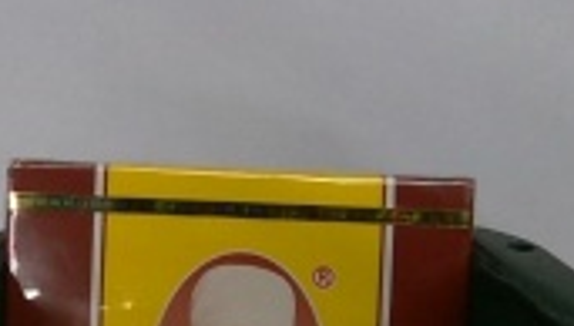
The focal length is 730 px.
Q: distance from camera to the spot at (562, 58)? (Unit: m) Roughly is fine. Answer in a sentence.
A: I'd estimate 0.17 metres.
Q: Could you estimate how far the spot at (407, 68) is from the camera? (Unit: m) Roughly is fine. Tell me briefly.
A: Looks like 0.17 metres.
Q: How much distance separates the camera from the spot at (377, 320)? (Unit: m) Roughly is fine. Answer in a sentence.
A: It's 0.09 metres away.
Q: Find the depth of the spot at (394, 105). (Unit: m) Roughly is fine. Tell me briefly.
A: Roughly 0.16 metres from the viewpoint.
Q: Calculate the distance from the spot at (377, 320) to the spot at (233, 35). (Unit: m) Roughly is fine. Answer in a sentence.
A: The distance is about 0.09 metres.
Q: Give the depth of the spot at (508, 115) relative to the camera. (Unit: m) Roughly is fine. Tell me briefly.
A: Maybe 0.17 metres.
